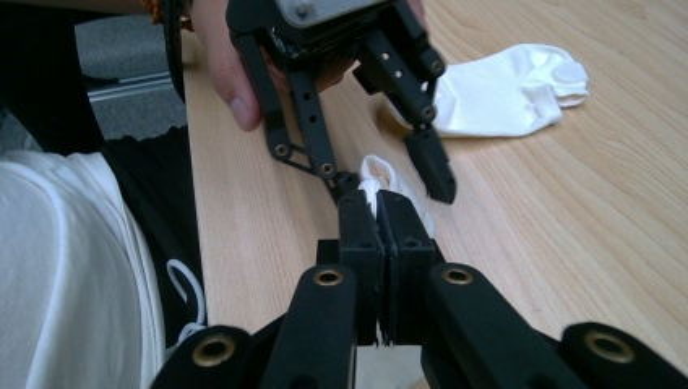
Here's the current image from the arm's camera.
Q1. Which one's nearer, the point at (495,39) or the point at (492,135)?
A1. The point at (492,135)

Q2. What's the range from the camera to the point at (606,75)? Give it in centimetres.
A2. Roughly 28 cm

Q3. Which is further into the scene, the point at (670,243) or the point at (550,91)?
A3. The point at (550,91)

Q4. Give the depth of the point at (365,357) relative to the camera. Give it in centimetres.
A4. Roughly 16 cm

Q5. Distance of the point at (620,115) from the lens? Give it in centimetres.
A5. Roughly 26 cm

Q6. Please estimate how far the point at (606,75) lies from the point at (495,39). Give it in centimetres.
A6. Roughly 9 cm

